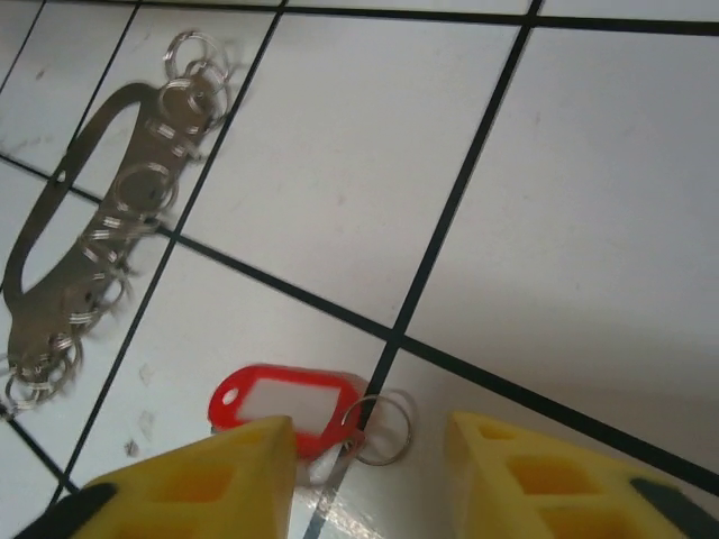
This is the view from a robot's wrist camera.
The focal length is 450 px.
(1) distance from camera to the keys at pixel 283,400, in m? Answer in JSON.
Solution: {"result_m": 0.133}
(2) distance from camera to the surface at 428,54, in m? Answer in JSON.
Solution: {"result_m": 0.141}
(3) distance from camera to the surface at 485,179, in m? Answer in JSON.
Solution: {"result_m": 0.123}
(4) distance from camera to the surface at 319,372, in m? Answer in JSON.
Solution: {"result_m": 0.130}
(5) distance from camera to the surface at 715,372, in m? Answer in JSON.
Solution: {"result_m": 0.091}
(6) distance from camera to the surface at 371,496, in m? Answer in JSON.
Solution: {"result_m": 0.115}
